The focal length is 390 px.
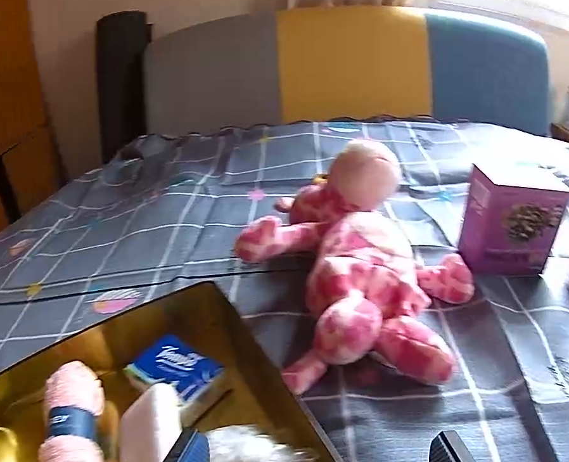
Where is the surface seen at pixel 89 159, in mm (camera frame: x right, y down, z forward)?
(-736, -312, 1349)

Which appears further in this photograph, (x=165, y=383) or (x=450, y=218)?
(x=450, y=218)

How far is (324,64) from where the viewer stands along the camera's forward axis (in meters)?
0.94

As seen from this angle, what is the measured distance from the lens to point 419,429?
23.4cm

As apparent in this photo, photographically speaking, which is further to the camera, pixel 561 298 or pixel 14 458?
pixel 561 298

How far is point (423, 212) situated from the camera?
1.842ft

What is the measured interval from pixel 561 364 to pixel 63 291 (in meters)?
0.59

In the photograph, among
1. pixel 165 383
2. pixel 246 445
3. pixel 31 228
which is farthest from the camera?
pixel 31 228

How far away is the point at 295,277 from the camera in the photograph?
16.48 inches

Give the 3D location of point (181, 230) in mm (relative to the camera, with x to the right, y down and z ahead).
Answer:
(-146, -5, 545)

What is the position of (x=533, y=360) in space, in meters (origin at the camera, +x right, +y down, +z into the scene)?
(0.219, 0.102, 0.278)

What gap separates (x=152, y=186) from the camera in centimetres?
74.4

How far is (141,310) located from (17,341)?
0.22m

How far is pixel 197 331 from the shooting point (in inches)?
13.73

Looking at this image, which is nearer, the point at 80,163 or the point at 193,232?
the point at 193,232

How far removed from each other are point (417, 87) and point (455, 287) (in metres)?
0.75

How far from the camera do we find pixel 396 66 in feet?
3.04

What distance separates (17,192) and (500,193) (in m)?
1.28

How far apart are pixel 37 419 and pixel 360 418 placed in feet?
0.97

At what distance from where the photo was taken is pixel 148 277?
1.498ft

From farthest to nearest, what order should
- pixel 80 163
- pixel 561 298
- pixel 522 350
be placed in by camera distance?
pixel 80 163 → pixel 561 298 → pixel 522 350

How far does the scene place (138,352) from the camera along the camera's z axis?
1.087 feet

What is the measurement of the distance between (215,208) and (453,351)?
421 millimetres
